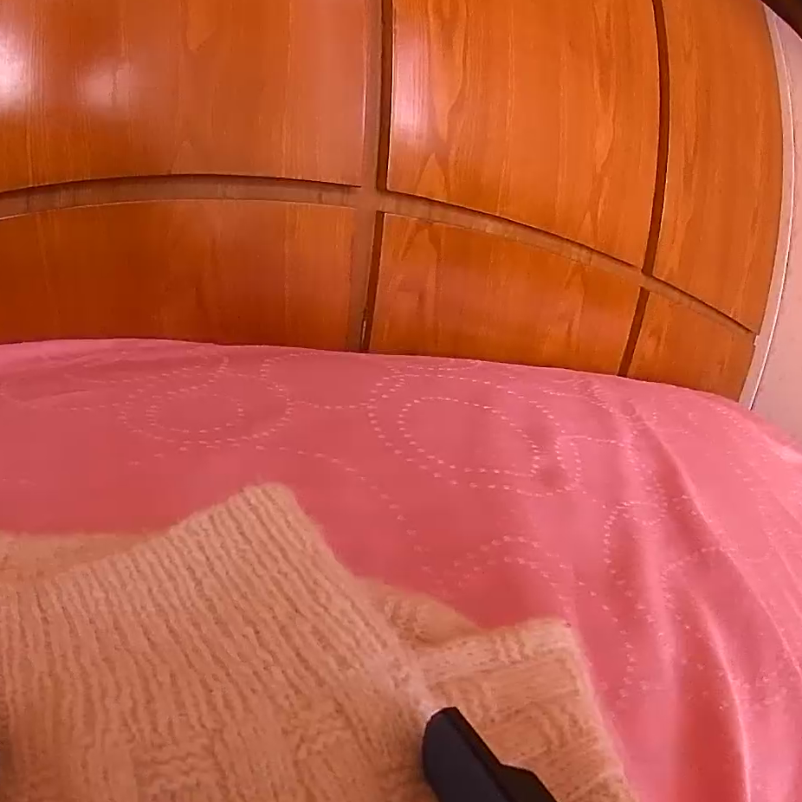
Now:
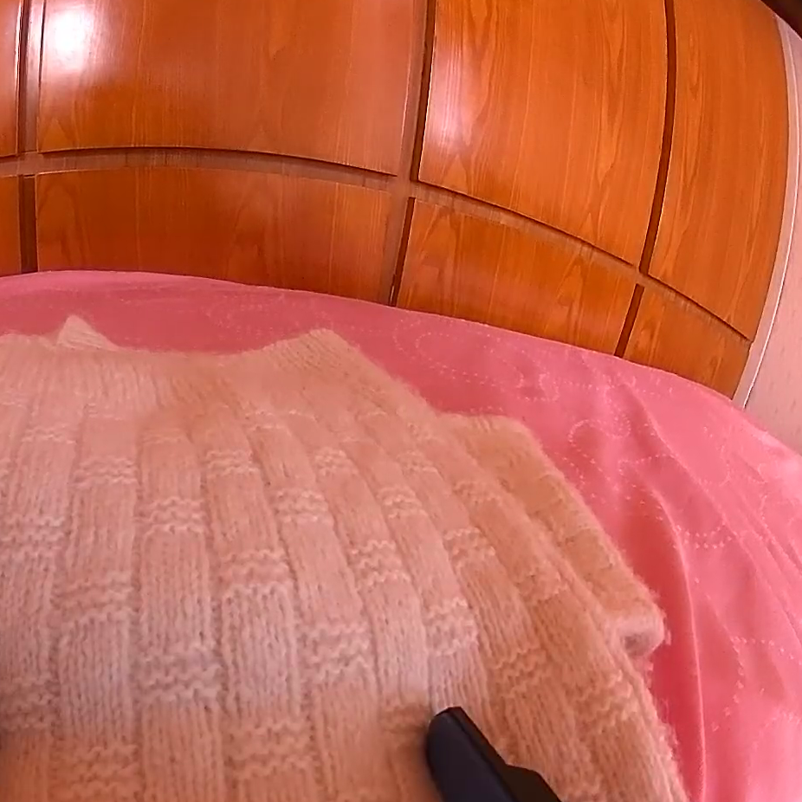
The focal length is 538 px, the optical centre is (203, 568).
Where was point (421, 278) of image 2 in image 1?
[398, 308]
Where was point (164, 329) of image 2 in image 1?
[61, 452]
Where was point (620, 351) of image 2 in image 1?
[625, 367]
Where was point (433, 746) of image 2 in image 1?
on the gripper
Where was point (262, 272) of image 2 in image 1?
[205, 322]
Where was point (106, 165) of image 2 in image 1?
[2, 213]
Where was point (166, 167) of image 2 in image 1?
[74, 206]
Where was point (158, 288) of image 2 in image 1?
[70, 368]
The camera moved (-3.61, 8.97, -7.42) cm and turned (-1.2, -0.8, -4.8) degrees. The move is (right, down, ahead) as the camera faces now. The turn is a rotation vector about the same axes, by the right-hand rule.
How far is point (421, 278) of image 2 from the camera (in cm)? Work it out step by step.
Match in image 1: (398, 308)
Lens distortion: too large to triangulate
Depth ≈ 50.0 cm
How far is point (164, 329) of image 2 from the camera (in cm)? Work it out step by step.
Match in image 1: (61, 452)
Lens distortion: too large to triangulate
Depth ≈ 32.9 cm
